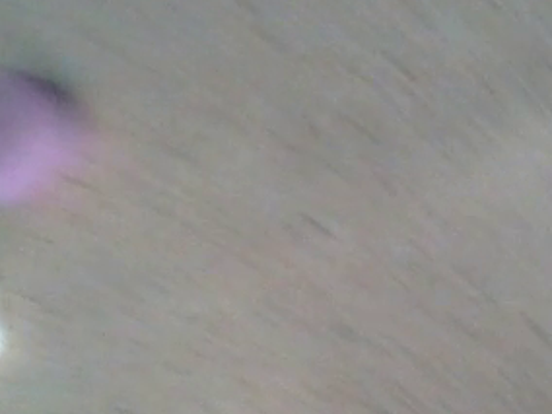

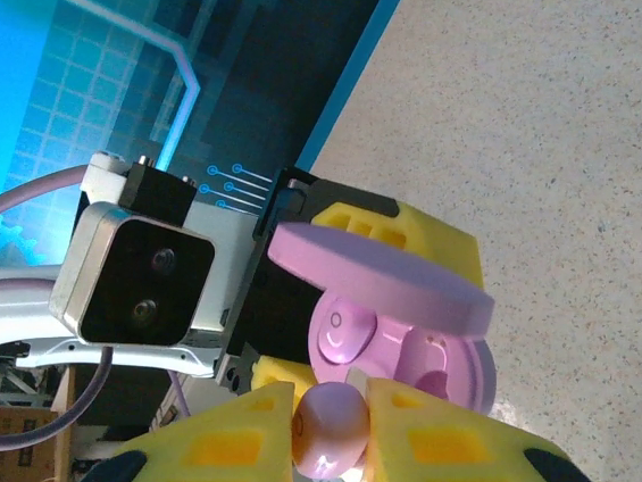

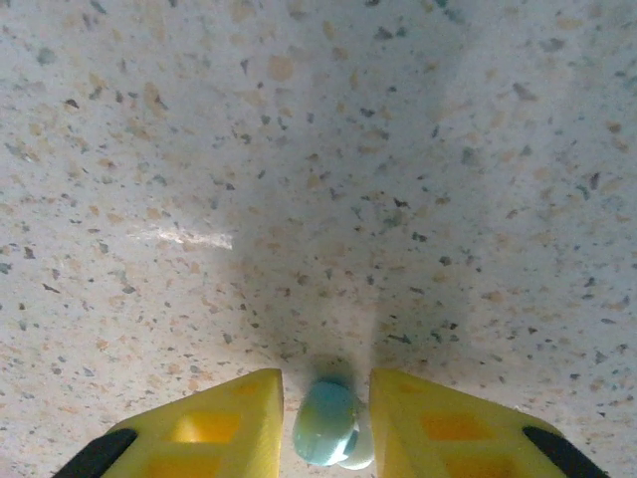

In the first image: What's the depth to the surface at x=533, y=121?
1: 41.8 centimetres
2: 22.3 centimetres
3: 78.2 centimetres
2: 22.3 centimetres
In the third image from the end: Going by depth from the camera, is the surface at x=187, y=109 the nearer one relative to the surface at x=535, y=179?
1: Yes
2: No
2: No
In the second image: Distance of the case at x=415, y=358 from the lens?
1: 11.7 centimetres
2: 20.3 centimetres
1: 11.7 centimetres
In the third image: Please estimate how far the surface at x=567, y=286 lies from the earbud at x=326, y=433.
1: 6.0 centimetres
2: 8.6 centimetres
1: 6.0 centimetres
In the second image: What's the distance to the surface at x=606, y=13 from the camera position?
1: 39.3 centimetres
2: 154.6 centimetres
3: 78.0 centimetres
1: 39.3 centimetres
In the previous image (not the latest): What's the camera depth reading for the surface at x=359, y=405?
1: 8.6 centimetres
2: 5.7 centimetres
1: 8.6 centimetres
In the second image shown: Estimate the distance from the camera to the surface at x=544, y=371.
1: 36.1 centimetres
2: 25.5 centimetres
1: 36.1 centimetres
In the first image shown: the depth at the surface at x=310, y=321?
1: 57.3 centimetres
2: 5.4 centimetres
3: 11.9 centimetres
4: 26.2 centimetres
4: 26.2 centimetres
